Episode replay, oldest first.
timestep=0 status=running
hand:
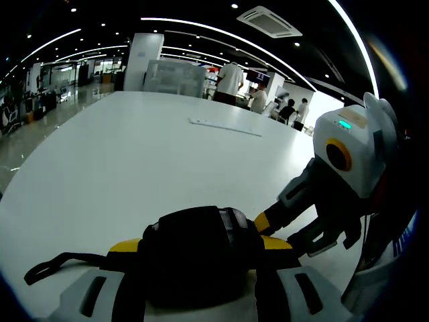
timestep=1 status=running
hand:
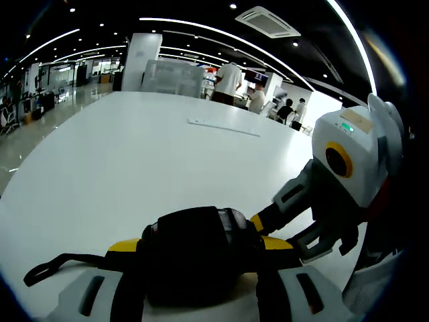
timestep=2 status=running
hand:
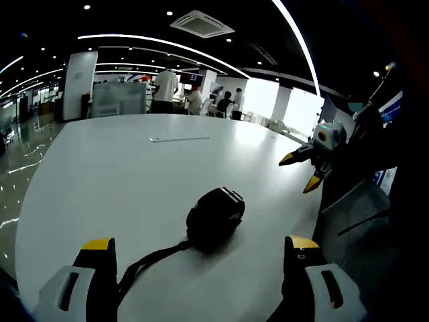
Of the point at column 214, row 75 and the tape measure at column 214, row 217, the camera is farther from the point at column 214, row 75.
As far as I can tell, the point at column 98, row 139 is 0.43 metres from the camera.
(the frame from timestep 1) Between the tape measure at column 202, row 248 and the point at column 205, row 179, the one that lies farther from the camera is the point at column 205, row 179.
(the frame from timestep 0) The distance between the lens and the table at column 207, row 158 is 0.29 metres.
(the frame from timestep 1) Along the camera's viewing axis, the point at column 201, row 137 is 0.37 metres out.
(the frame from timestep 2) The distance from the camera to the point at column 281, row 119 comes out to 4.85 metres.
